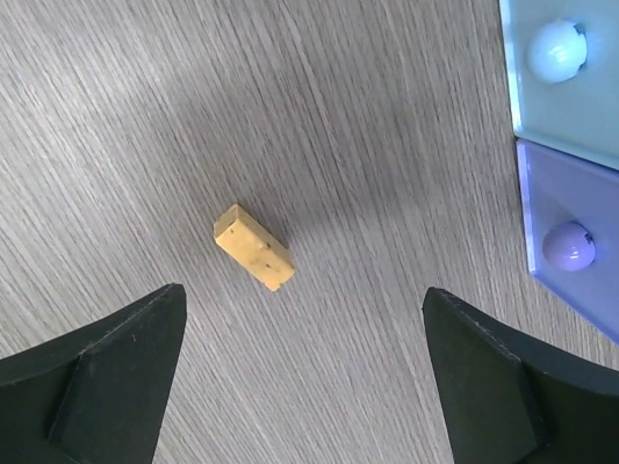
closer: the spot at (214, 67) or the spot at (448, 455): the spot at (214, 67)
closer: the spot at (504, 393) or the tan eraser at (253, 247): the spot at (504, 393)
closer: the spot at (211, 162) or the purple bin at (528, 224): the spot at (211, 162)
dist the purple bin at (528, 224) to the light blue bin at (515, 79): 6.7 cm
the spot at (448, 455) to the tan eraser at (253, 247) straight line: 19.0 cm
